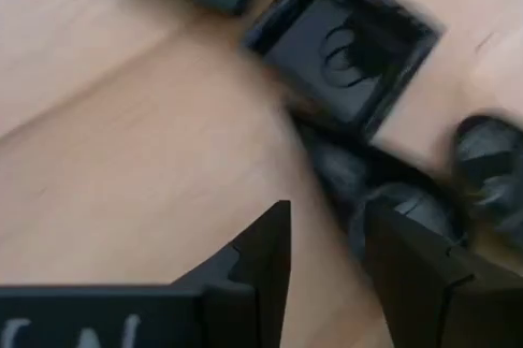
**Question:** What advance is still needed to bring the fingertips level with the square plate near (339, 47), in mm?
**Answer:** In the gripper's forward direction, the gap from the tips to the square plate near (339, 47) measures 52 mm.

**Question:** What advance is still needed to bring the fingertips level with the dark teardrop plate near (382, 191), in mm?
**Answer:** In the gripper's forward direction, the gap from the tips to the dark teardrop plate near (382, 191) measures 19 mm.

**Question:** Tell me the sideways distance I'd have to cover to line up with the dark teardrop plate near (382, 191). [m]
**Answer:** The side-to-side move that centers the gripper on the dark teardrop plate near (382, 191) is 0.020 m right.

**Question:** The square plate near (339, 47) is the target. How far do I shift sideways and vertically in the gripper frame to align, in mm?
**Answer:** To center the square plate near (339, 47) on the tool axis, the gripper moves 6 mm right and 49 mm up.

